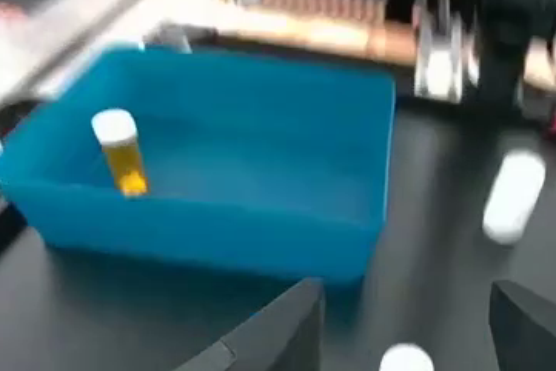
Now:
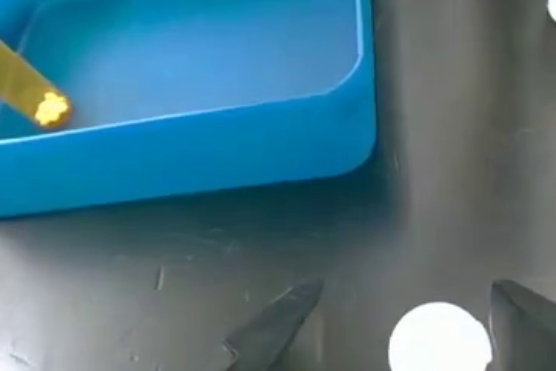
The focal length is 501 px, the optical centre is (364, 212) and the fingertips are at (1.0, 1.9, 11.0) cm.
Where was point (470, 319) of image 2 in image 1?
[428, 360]
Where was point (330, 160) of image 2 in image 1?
[336, 269]
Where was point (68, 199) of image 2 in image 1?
[140, 245]
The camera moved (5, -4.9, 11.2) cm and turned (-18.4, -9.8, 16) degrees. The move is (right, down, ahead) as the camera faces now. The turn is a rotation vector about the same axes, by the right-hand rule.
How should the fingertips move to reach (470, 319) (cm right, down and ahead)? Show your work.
Same point in image 1: (428, 360)
Lens distortion: small
Corrected for the turn = (428, 360) rotated by (18.4, 9.8, -16) degrees = (530, 164)
Parallax in y = 164 − 319 = -155 px
Pixels from centre = 164 − 212 = -48 px
Depth = (focal length × move down − pixels from centre × move ahead) ÷ parallax = (501 × (-4.9) − (-48) × 11.2) ÷ (-155) = (-2454.9 − (-537.6)) ÷ (-155) = -1917.3 ÷ (-155) = 12.4 cm
Right of the camera = (x − centre x) × depth ÷ focal length = (470 − 364) × 12.4 ÷ 501 = 2.6 cm
Down from the camera = (y − centre y) × depth ÷ focal length = (319 − 212) × 12.4 ÷ 501 = 2.6 cm
From the fingertips = (right, down, depth) − fingertips = (2.6, 2.6, 12.4) − (1.0, 1.9, 11.0) = (1.6, 0.7, 1.4) cm
Would closing now pinch that exact spot? maybe
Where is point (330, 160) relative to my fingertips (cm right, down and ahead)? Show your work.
Same point in image 1: (336, 269)
Lens distortion: small
Corrected for the turn = (336, 269) rotated by (18.4, 9.8, -16) degrees = (416, 101)
Parallax in x = 416 − 330 = 86 px
Pixels from centre = 416 − 364 = 52 px
Depth = (focal length × move right − pixels from centre × move ahead) ÷ parallax = (501 × 5 − 52 × 11.2) ÷ 86 = (2505 − 582.4) ÷ 86 = 1922.6 ÷ 86 = 22.4 cm
Right of the camera = (x − centre x) × depth ÷ focal length = (330 − 364) × 22.4 ÷ 501 = -1.5 cm
Down from the camera = (y − centre y) × depth ÷ focal length = (160 − 212) × 22.4 ÷ 501 = -2.3 cm
From the fingertips = (right, down, depth) − fingertips = (-1.5, -2.3, 22.4) − (1.0, 1.9, 11.0) = (-2.5, -4.2, 11.4) cm
Would closing now pinch that exact spot? no
